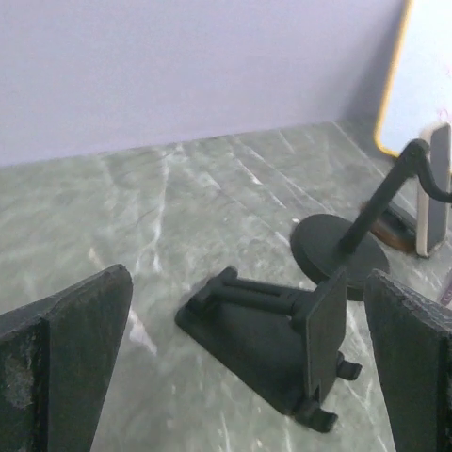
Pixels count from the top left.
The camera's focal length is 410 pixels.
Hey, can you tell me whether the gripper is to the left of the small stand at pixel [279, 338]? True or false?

True.

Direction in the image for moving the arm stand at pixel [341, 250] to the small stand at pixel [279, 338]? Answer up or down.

down

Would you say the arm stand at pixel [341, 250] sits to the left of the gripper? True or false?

False.

